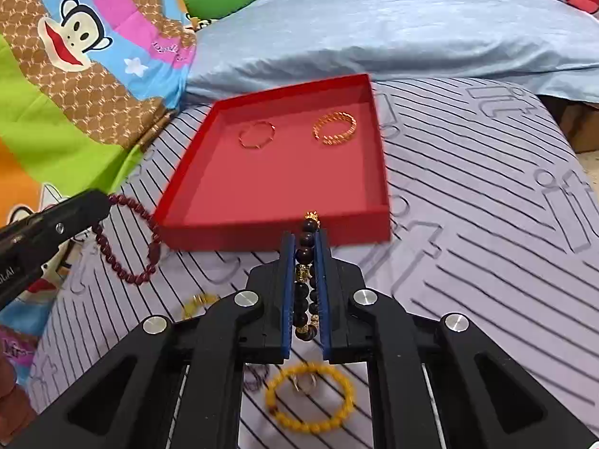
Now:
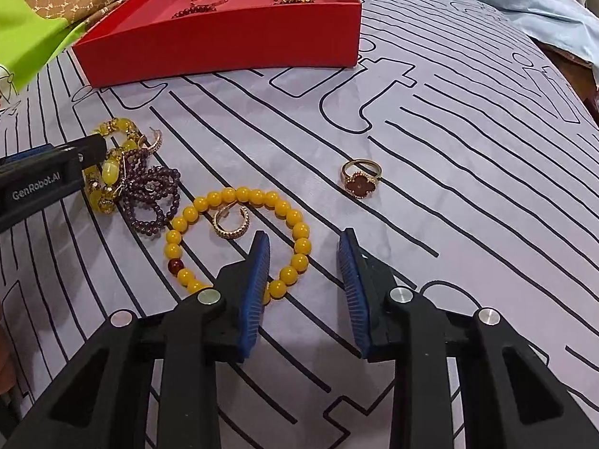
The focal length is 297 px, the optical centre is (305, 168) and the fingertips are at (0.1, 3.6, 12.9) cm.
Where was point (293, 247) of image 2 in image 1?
[344, 399]
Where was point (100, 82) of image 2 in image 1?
[179, 246]
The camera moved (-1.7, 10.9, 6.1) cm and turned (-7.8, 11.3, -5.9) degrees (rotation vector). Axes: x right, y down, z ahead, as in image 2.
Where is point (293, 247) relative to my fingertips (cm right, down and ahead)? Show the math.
Match in image 1: (344, 399)
Lens distortion: too large to triangulate
Depth by eye ≈ 12.7 cm
Right of the camera = (x − centre x) × depth ÷ focal length = (293 − 305) × 12.7 ÷ 297 = -0.5 cm
Down from the camera = (y − centre y) × depth ÷ focal length = (247 − 168) × 12.7 ÷ 297 = 3.4 cm
Offset = (right, down, depth) − fingertips = (-0.5, 3.4, 12.7) − (0.1, 3.6, 12.9) = (-0.6, -0.2, -0.2) cm
Between the fingers? yes
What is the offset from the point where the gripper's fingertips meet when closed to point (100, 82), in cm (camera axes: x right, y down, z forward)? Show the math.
Match in image 1: (179, 246)
Lens distortion: too large to triangulate
Depth by eye ≈ 21.2 cm
Right of the camera ≈ -18.4 cm
Down from the camera ≈ -7.7 cm
Offset = (right, down, depth) − fingertips = (-18.4, -7.7, 21.2) − (0.1, 3.6, 12.9) = (-18.5, -11.3, 8.3) cm
Between the fingers? no
